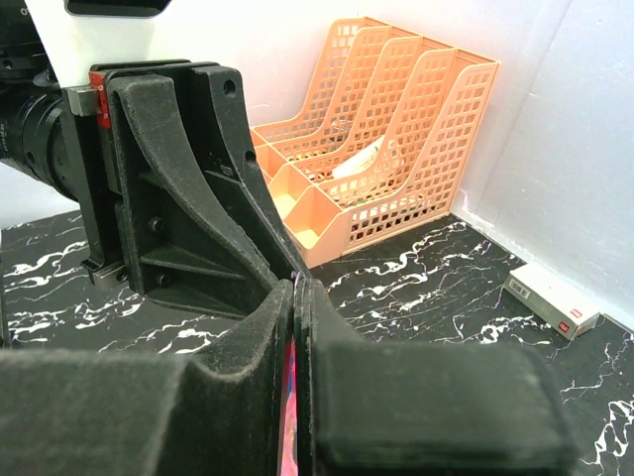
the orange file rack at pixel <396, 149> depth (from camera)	67.5 centimeters
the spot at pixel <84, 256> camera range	58.9 centimeters
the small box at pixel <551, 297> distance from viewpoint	53.3 centimeters
